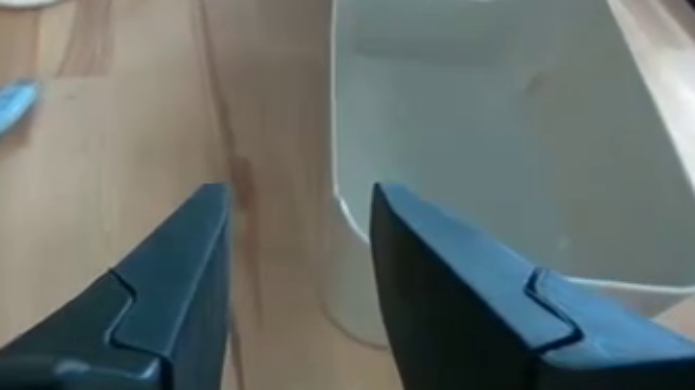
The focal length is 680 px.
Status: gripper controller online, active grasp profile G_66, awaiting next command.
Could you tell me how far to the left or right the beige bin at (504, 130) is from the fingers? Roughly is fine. Right: 0.13 m
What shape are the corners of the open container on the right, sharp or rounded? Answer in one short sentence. The container's corners are rounded.
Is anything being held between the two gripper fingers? No, nothing is held.
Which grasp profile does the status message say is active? G_66
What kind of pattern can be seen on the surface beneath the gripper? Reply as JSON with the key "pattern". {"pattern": "wood grain"}
